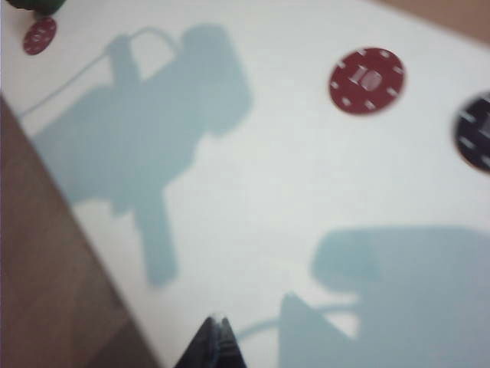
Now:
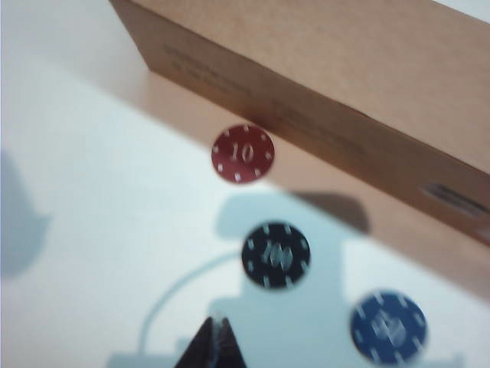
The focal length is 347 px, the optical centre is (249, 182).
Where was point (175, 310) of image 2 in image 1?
[363, 184]
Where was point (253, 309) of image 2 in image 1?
[468, 192]
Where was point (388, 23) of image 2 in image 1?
out of view
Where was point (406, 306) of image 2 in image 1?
out of view
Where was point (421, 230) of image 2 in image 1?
out of view
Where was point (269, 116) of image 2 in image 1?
out of view
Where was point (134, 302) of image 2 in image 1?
[316, 172]
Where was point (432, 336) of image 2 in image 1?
out of view
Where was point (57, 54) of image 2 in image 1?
out of view
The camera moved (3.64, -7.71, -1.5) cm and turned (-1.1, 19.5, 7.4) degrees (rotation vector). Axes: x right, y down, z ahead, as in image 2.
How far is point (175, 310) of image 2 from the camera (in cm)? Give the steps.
In image 1: (363, 184)
Lens distortion: small
Corrected for the turn = (363, 184) rotated by (1.1, -19.5, -7.4) degrees = (240, 171)
Parallax in y = 171 - 310 = -139 px
Pixels from centre = 171 - 182 = -11 px
Depth = (focal length * move down - pixels from centre * move ahead) / parallax = (347 * (-7.71) - (-11) * (-1.5)) / (-139) = (-2675.37 - 16.5) / (-139) = -2691.87 / (-139) = 19.4 cm
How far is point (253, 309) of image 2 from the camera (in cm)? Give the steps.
In image 1: (468, 192)
Lens distortion: small
Corrected for the turn = (468, 192) rotated by (1.1, -19.5, -7.4) degrees = (327, 167)
Parallax in y = 167 - 309 = -142 px
Pixels from centre = 167 - 182 = -15 px
Depth = (focal length * move down - pixels from centre * move ahead) / parallax = (347 * (-7.71) - (-15) * (-1.5)) / (-142) = (-2675.37 - 22.5) / (-142) = -2697.87 / (-142) = 19.0 cm
